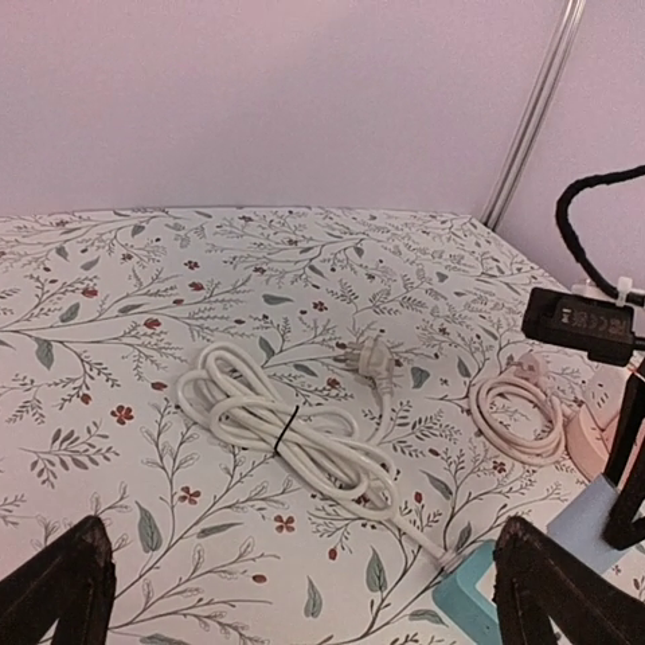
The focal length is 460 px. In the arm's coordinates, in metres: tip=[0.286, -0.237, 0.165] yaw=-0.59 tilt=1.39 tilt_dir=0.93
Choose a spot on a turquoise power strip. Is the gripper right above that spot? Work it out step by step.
Turquoise power strip: pixel (457, 597)
Going straight down, the gripper lands: below the image
Offset right in the image ~ 0.131 m
Offset up in the image ~ 0.041 m
Image right, in the arm's axes = (cos(yaw), sin(yaw)) = (cos(-0.59), sin(-0.59)) = (0.831, -0.556)
Image up, in the arm's axes = (-sin(yaw), cos(yaw)) = (0.556, 0.831)
Move = offset right * image right + offset up * image up = 0.131 * (0.831, -0.556) + 0.041 * (0.556, 0.831) = (0.132, -0.039) m
New position = tip + move = (0.286, -0.237) + (0.132, -0.039) = (0.418, -0.276) m
Length of the move = sqrt(0.132**2 + (-0.039)**2) = 0.138 m
Lined up (within 0.02 m)? 0.138 >= 0.02, so no
